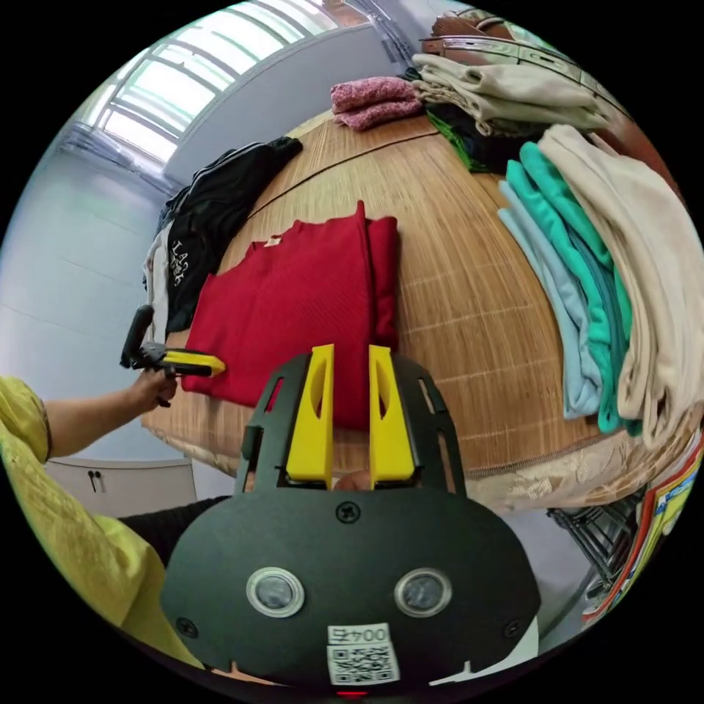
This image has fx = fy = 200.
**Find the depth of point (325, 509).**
4.6 centimeters

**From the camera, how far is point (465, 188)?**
25.1 centimeters

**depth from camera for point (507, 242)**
21.3 centimeters

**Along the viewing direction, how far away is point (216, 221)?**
51.3 centimeters

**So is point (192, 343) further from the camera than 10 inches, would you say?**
Yes

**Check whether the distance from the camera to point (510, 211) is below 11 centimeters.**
No

